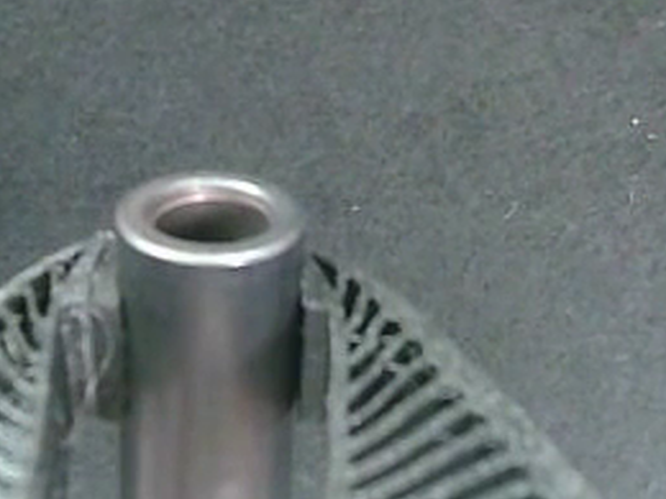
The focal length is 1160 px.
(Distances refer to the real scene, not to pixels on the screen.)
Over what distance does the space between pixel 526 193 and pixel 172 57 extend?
0.077m

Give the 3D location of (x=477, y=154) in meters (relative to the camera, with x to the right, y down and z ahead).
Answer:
(0.029, -0.019, 0.236)

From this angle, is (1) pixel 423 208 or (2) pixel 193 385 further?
(1) pixel 423 208

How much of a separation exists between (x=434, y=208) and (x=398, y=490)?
0.466ft

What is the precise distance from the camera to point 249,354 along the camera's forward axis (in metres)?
0.121

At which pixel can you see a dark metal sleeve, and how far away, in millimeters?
(206,392), 122 millimeters

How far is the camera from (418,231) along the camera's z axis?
0.774 ft

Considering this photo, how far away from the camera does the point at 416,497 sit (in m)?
0.096

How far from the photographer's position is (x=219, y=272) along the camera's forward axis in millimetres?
115

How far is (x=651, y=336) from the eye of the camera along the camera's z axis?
233 mm

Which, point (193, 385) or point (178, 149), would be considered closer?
point (193, 385)

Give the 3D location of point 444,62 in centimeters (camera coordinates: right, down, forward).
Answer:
(2.3, -3.8, 23.7)

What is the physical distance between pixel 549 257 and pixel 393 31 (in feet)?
0.179

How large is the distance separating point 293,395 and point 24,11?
0.145 metres

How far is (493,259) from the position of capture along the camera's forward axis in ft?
0.771

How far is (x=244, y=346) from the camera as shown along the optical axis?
0.394ft

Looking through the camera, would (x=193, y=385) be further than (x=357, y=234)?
No

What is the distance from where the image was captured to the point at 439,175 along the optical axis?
0.775 ft
